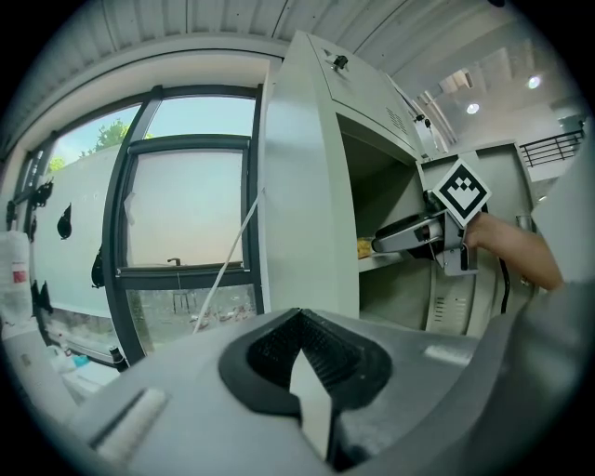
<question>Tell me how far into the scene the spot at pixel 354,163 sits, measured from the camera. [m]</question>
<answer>approximately 0.299 m</answer>
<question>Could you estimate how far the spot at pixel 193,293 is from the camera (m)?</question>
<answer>approximately 0.677 m</answer>
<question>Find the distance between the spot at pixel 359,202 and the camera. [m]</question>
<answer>approximately 0.455 m</answer>
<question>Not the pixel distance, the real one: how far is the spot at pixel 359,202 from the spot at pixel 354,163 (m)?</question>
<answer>approximately 0.181 m</answer>
